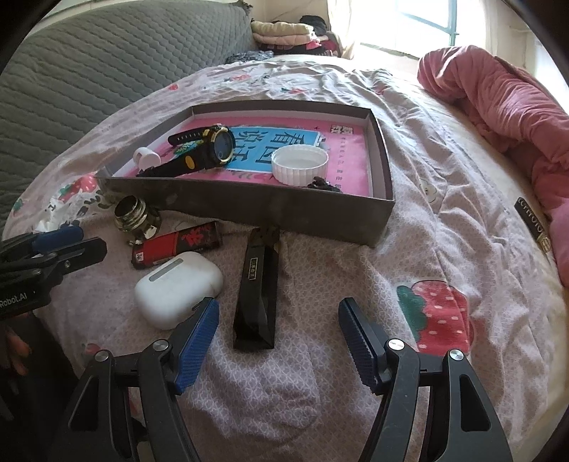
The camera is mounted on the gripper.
<question>How far off is point column 180, row 338 from whoever took this picture? Round it.</question>
<answer>8 cm.</answer>
<question>Point column 160, row 347 — depth? Round it.</question>
<answer>It's roughly 7 cm from the lens.</answer>
<question>So how far away from us is point column 256, row 246 in this picture? Round it.</question>
<answer>It's 14 cm away.</answer>
<question>Tell me how far into the scene point column 282, row 165 sits, measured from the camera. Round it.</question>
<answer>About 18 cm.</answer>
<question>which one closer to camera, point column 288, row 308 or point column 224, row 102?</question>
<answer>The nearer one is point column 288, row 308.</answer>
<question>distance camera point column 173, row 195
Round it.</question>
<answer>Roughly 16 cm.</answer>
